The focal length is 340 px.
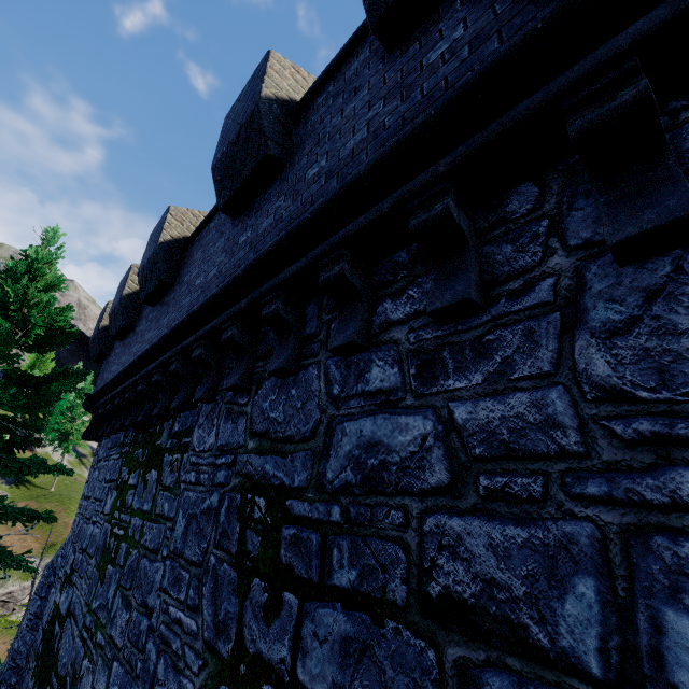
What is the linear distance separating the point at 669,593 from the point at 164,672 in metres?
4.79

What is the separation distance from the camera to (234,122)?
482 cm

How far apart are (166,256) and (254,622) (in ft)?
21.2

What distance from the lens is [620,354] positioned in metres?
1.61

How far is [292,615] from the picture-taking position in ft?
8.62

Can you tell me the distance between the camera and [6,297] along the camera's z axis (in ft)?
34.9

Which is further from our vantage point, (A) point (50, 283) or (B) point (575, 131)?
(A) point (50, 283)

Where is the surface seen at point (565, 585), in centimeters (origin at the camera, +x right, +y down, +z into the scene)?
(97, 105, 151)

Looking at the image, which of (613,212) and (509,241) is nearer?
(613,212)

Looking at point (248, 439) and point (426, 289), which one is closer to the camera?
point (426, 289)

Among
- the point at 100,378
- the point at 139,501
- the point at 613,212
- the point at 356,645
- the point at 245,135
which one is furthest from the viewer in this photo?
the point at 100,378

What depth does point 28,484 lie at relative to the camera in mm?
47375

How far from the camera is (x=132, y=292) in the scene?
9.20m

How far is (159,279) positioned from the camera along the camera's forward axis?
6.82 metres

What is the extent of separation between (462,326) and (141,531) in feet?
19.9

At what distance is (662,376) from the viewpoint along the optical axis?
1483mm

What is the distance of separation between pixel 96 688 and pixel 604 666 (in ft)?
22.7

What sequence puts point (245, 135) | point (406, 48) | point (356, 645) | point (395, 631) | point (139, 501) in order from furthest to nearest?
1. point (139, 501)
2. point (245, 135)
3. point (406, 48)
4. point (356, 645)
5. point (395, 631)

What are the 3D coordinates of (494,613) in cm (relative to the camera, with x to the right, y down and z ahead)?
(73, 130, 167)

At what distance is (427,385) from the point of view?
235 cm

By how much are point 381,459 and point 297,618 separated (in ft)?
4.54

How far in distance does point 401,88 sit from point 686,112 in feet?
6.24

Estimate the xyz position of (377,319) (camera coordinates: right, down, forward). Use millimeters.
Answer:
(280, -215, 2934)
